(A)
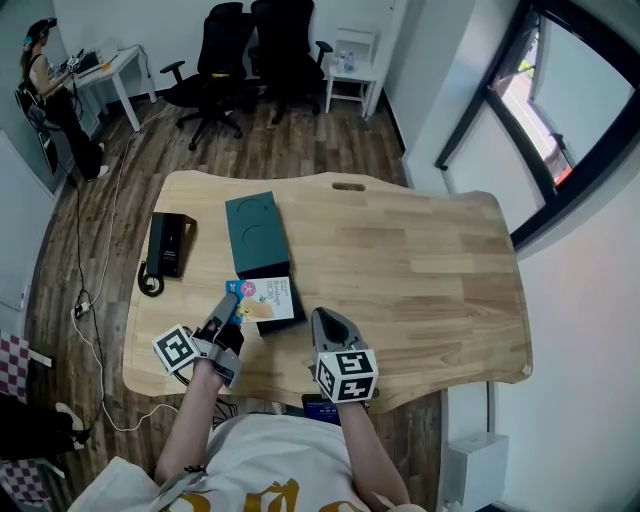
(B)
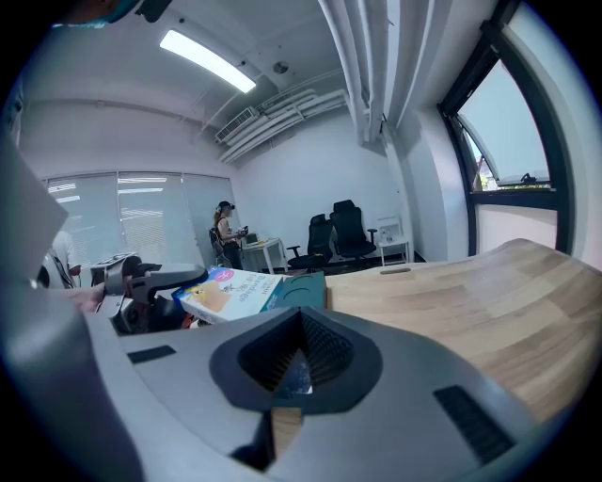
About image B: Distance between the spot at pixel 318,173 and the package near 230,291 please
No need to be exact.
approximately 2.6 m
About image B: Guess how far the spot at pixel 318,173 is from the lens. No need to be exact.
approximately 2.4 m
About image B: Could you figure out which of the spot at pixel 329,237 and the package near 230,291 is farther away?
the spot at pixel 329,237
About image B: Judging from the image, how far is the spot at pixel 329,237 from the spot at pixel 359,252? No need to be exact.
approximately 0.5 m
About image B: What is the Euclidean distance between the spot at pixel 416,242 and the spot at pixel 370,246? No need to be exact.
approximately 0.8 m
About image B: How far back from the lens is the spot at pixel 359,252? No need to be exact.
approximately 1.8 m
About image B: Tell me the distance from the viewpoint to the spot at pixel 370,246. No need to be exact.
approximately 1.9 m
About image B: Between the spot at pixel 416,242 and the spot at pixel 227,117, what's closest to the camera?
the spot at pixel 416,242
